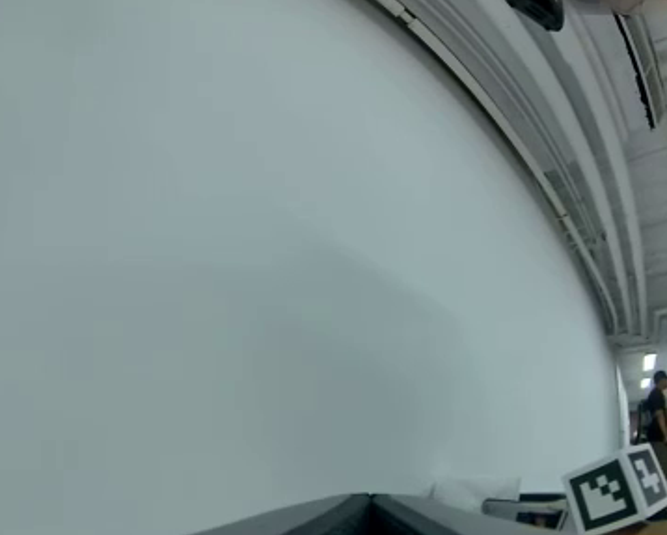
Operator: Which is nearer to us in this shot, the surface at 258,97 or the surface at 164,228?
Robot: surface at 164,228
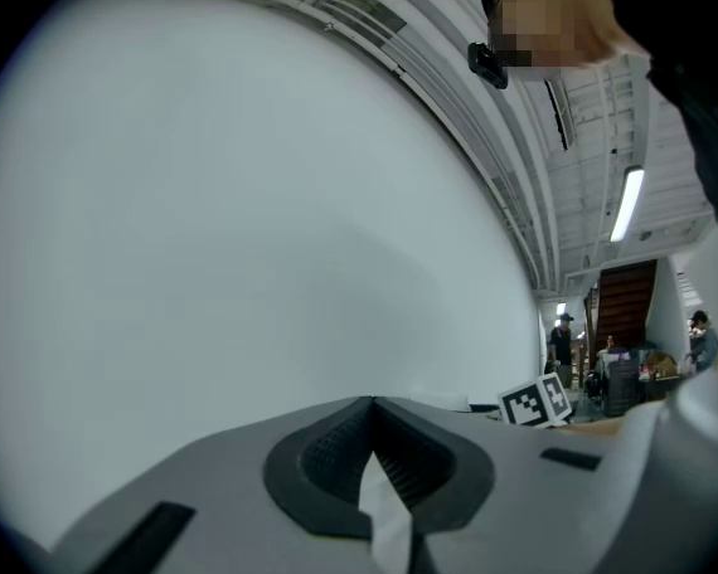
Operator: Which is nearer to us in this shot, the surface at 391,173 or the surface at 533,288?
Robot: surface at 391,173
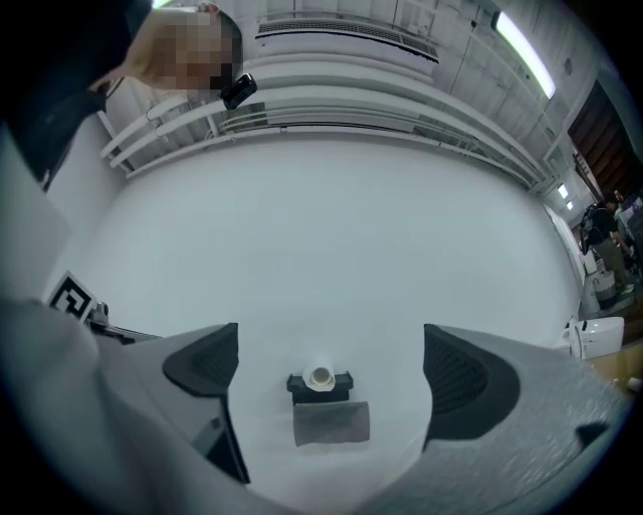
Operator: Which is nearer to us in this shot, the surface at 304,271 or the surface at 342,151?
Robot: surface at 304,271
